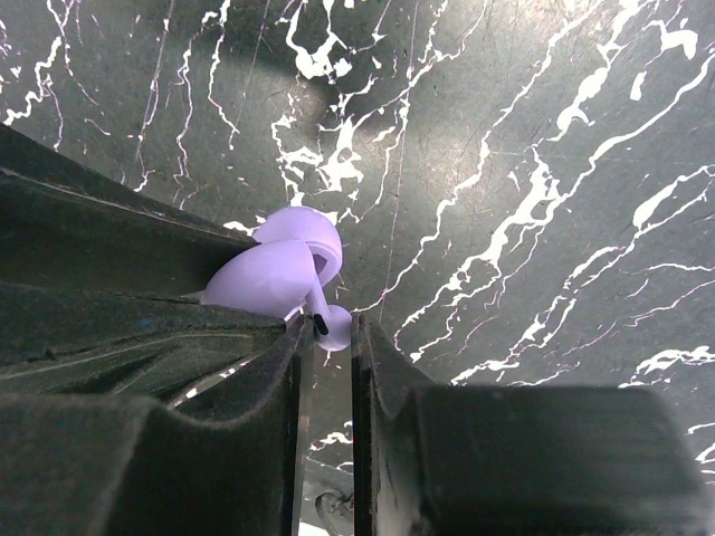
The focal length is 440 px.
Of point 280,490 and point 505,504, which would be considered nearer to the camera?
point 505,504

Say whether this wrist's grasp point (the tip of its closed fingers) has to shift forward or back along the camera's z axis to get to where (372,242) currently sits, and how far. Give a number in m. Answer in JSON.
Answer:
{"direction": "forward", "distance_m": 0.104}

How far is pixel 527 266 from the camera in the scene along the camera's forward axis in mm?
253

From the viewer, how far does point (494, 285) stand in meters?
0.264

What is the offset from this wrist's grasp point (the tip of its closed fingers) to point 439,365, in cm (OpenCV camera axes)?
(6.6, 5.0, 16.4)

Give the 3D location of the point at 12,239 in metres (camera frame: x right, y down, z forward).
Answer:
(-0.072, -0.007, 0.091)

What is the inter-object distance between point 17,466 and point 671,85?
0.243m

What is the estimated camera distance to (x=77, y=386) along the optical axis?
0.089 m

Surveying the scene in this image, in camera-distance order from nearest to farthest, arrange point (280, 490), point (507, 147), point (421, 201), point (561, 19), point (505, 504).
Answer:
1. point (505, 504)
2. point (280, 490)
3. point (561, 19)
4. point (507, 147)
5. point (421, 201)

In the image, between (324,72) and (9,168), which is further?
(324,72)

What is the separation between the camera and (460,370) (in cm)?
31.3

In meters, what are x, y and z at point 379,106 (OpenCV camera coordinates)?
(0.010, -0.077, 0.205)

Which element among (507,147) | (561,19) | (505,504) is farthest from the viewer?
(507,147)

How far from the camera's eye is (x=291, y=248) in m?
0.125

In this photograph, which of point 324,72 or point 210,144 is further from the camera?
point 210,144

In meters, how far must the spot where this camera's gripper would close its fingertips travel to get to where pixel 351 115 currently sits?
0.109

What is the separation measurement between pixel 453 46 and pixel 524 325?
17.5 cm

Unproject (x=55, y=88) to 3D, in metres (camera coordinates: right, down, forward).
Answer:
(-0.149, -0.090, 0.214)

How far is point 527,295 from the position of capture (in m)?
0.266

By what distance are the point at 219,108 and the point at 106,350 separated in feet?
0.542

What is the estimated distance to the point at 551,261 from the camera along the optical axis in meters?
0.250

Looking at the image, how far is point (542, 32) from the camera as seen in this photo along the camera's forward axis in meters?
0.180

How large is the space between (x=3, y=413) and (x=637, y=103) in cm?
23.7

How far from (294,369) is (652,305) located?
0.836 feet

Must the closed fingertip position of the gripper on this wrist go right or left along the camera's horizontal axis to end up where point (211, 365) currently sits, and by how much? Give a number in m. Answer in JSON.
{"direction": "left", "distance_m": 0.032}

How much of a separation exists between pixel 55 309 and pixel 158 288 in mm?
54

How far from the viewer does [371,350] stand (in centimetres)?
10.5
